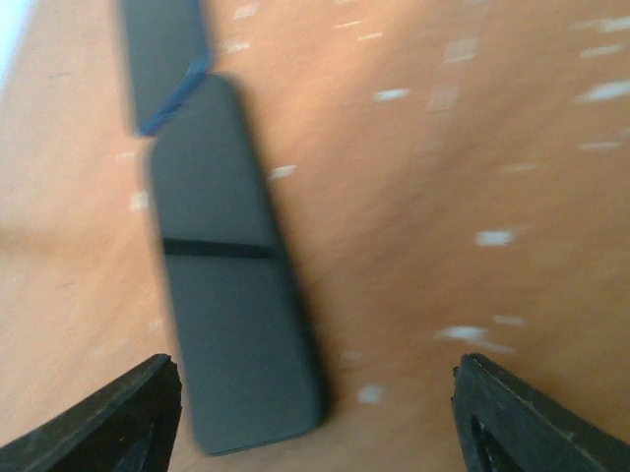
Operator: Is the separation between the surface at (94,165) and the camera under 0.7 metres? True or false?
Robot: true
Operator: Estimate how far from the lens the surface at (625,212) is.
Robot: About 0.082 metres.
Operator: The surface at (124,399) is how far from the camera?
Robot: 0.071 metres or so.
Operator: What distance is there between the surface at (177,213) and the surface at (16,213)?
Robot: Straight line: 0.307 metres.
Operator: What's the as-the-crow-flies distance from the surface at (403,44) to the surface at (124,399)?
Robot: Straight line: 0.122 metres.
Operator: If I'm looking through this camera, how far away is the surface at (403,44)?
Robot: The surface at (403,44) sits about 0.121 metres away.
